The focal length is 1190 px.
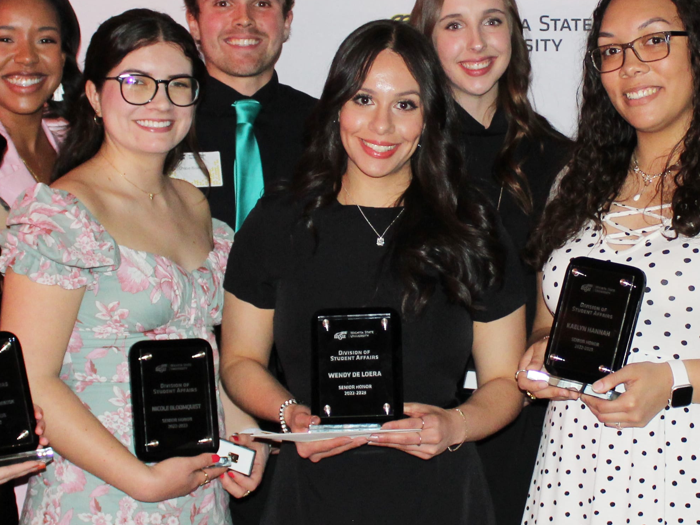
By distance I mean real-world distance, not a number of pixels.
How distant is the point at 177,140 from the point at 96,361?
1.69 ft

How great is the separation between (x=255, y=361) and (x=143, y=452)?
1.03 feet

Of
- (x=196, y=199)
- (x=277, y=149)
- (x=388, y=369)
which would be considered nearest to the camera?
(x=388, y=369)

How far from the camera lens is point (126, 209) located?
104 inches

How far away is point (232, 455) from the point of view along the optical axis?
2.41 meters

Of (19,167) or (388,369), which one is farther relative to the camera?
(19,167)

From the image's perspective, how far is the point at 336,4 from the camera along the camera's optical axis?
3.79 meters

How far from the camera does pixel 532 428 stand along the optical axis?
9.70 feet

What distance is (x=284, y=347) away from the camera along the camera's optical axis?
2546 millimetres

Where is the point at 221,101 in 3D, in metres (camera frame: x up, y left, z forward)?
(0.47, 0.37, 3.50)

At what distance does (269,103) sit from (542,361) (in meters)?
1.50

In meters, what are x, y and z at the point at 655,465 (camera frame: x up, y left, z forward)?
(-0.40, -0.60, 2.29)

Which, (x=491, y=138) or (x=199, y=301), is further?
(x=491, y=138)

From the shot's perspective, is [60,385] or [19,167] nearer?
[60,385]

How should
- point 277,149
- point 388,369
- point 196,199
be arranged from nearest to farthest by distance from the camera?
point 388,369, point 196,199, point 277,149

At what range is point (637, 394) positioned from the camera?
220 cm

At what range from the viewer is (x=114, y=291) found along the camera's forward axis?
2538 millimetres

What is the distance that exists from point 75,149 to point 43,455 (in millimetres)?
684

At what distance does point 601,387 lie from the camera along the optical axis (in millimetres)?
2207

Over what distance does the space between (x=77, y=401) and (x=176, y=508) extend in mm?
307

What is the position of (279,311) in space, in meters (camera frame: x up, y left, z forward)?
(-0.10, 0.14, 2.54)

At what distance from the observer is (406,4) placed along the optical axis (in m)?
3.77

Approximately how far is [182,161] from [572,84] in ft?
4.25
